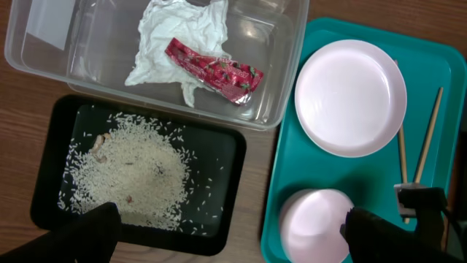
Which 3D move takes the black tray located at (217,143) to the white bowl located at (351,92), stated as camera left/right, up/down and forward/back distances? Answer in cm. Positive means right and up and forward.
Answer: (22.0, 8.4, 1.6)
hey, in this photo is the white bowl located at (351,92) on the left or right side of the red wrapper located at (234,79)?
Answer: right
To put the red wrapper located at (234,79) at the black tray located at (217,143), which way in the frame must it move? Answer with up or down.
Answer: down
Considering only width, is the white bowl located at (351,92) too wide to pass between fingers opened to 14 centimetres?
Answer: Yes.
